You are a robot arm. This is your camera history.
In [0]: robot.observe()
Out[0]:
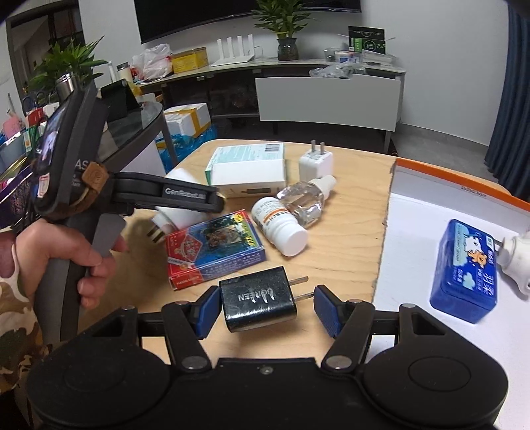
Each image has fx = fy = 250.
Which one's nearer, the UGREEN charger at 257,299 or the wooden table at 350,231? The UGREEN charger.
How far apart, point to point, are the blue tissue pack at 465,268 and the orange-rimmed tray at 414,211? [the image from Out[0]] Around 11.2 cm.
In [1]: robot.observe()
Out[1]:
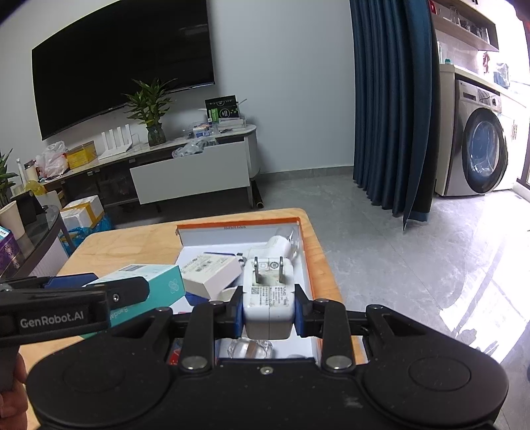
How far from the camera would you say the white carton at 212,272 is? Around 27.8 cm.
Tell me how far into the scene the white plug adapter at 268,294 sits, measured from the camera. Around 11.7 cm.
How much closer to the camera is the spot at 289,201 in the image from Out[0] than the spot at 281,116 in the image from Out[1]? 123.8 cm.
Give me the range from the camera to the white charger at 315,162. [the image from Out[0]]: Around 27.1 cm.
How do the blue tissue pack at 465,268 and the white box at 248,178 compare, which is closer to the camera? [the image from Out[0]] The blue tissue pack.
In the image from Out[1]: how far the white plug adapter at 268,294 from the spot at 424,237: Around 120.0 cm.
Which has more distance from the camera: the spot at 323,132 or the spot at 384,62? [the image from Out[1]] The spot at 323,132.
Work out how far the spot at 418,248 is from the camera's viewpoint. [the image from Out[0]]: Around 21.3 cm.
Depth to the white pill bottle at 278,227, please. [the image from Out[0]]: Around 21.7 cm.
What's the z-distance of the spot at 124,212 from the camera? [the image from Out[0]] Around 16.0 cm.
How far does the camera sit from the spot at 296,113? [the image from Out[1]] Around 148.5 cm.
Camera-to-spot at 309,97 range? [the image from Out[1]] Around 142.5 cm.
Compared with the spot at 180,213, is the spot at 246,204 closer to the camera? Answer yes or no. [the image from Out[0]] No.
